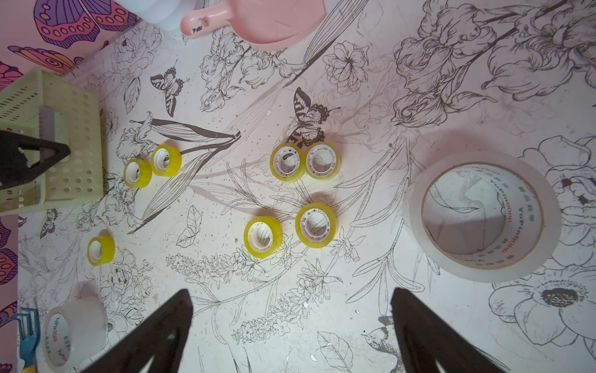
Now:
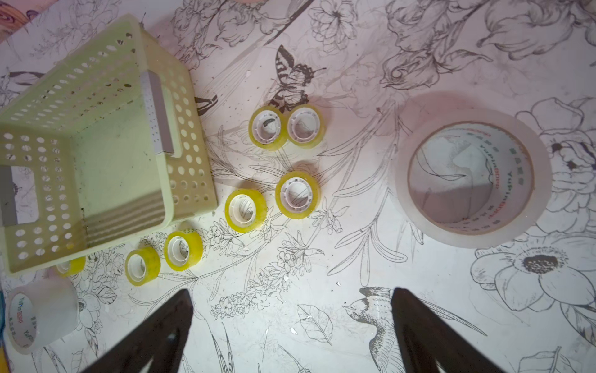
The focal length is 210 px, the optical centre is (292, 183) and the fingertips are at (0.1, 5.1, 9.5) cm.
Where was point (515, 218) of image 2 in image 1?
[528, 254]
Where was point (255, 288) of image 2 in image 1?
[276, 314]
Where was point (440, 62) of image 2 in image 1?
[448, 102]
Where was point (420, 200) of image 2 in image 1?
[435, 232]
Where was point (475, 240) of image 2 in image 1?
[490, 274]
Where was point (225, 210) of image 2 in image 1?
[245, 236]
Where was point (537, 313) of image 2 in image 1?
[560, 347]
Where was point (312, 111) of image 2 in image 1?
[328, 147]
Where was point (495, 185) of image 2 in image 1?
[508, 218]
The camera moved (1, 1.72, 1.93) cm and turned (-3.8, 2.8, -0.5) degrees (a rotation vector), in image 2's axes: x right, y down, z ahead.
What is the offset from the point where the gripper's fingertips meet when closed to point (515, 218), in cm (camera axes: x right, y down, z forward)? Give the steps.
Same point in image 1: (528, 254)
Lens distortion: small, but non-square pixels can throw off triangulation
Depth by eye ≈ 14.9 cm
Right of the camera ≈ 15.9 cm
Down from the camera ≈ 2.3 cm
Offset = (right, down, depth) - fingertips = (15.9, 2.3, 14.9) - (0.1, 5.1, 9.5) = (15.8, -2.8, 5.4) cm
Between the fingers? no
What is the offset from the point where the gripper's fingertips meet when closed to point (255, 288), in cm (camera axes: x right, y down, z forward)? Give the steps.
Same point in image 1: (276, 314)
Lens distortion: small
Corrected for the turn = (276, 314) rotated by (3.8, -2.8, 0.5) degrees = (265, 296)
Disparity in x = 265 - 255 = 10 px
Pixels from centre = 265 - 292 = -27 px
Depth = (focal length * move right - pixels from centre * move ahead) / disparity = (210 * 1 - (-27) * 1.93) / 10 = (210 - (-52.11)) / 10 = 262.11 / 10 = 26.2 cm
Right of the camera ≈ -4.6 cm
Down from the camera ≈ 12.3 cm
Offset = (right, down, depth) - fingertips = (-4.6, 12.3, 26.2) - (0.1, 5.1, 9.5) = (-4.7, 7.2, 16.7) cm
Between the fingers? no
